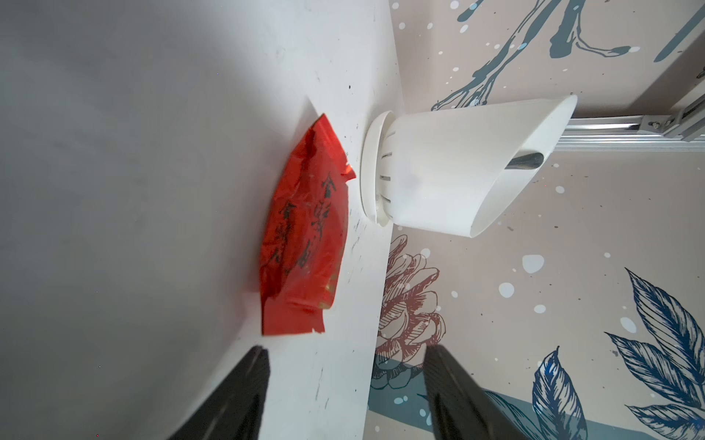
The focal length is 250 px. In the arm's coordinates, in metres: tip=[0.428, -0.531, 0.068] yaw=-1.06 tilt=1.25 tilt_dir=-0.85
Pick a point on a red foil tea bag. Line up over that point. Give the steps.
Red foil tea bag: pixel (307, 223)
Spot straight below the gripper: (278, 335)
Gap right in the image ≈ 0.022 m
Gap up in the image ≈ 0.041 m
Image right, in the arm's axes = (cos(yaw), sin(yaw)) = (cos(-1.06), sin(-1.06)) = (0.489, -0.872)
Image up, in the arm's axes = (-sin(yaw), cos(yaw)) = (0.872, 0.489)
Move = gap right · image right + gap up · image up = 0.022 · (0.489, -0.872) + 0.041 · (0.872, 0.489) = (0.047, 0.001) m
New position = tip + move = (0.428, -0.531) + (0.047, 0.001) = (0.475, -0.530) m
Distance to move = √(0.047² + 0.001²) = 0.047 m
Lined up before moving (within 0.02 m)? 0.047 ≥ 0.02, so no
